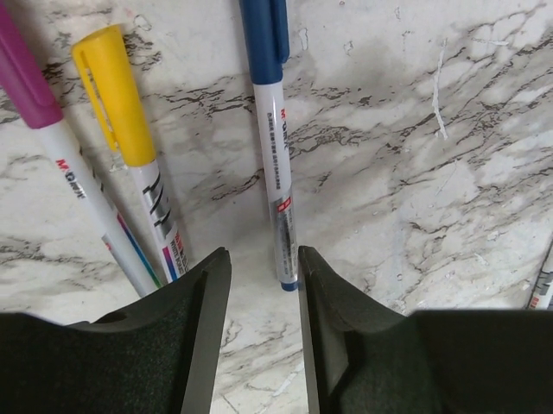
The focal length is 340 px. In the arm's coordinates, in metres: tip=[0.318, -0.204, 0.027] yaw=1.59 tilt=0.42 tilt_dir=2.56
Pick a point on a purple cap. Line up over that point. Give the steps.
Purple cap: at (23, 84)
Where the gripper would land: (258, 240)
Offset right in the image: about -0.068 m
Offset up in the image: about 0.075 m
Image right, in the arm's axes = (cos(yaw), sin(yaw)) = (cos(1.59), sin(1.59)) = (-0.019, 1.000)
Image up, in the arm's axes = (-sin(yaw), cos(yaw)) = (-1.000, -0.019)
Move = offset right * image right + offset up * image up = -0.068 * (-0.019, 1.000) + 0.075 * (-1.000, -0.019) = (-0.074, -0.069) m
New position = tip + move = (0.318, -0.204) + (-0.074, -0.069) = (0.244, -0.273) m
Length of the move = sqrt((-0.074)^2 + (-0.069)^2) = 0.101 m
Lined up already (within 0.02 m)? 0.101 >= 0.02, so no
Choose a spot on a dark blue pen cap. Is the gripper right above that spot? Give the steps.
Dark blue pen cap: at (263, 16)
Where the gripper would land: (258, 240)
Offset right in the image: about 0.002 m
Offset up in the image: about 0.091 m
Image right, in the arm's axes = (cos(yaw), sin(yaw)) = (cos(1.59), sin(1.59)) = (-0.019, 1.000)
Image up, in the arm's axes = (-sin(yaw), cos(yaw)) = (-1.000, -0.019)
Move = offset right * image right + offset up * image up = 0.002 * (-0.019, 1.000) + 0.091 * (-1.000, -0.019) = (-0.091, 0.000) m
New position = tip + move = (0.318, -0.204) + (-0.091, 0.000) = (0.227, -0.204) m
Length of the move = sqrt((-0.091)^2 + 0.000^2) = 0.091 m
Lined up (within 0.02 m)? 0.091 >= 0.02, so no
